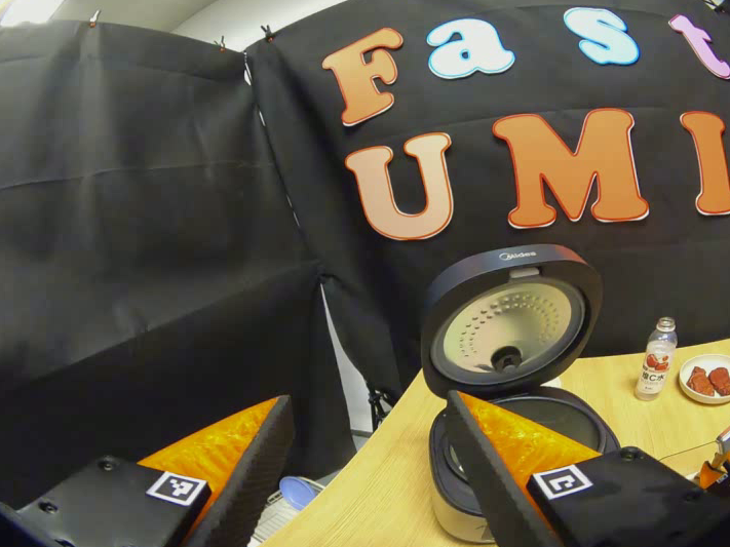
How much larger is the depth of point (300, 126) than that of point (444, 281)?

About 27.2 inches

How much larger is the depth of point (263, 57) than that of point (404, 126)?

About 6.6 inches

How much larger is the depth of point (588, 179) than that of point (105, 394)?

About 5.1 inches

What's the camera's distance to point (478, 86)?

About 26.8 inches

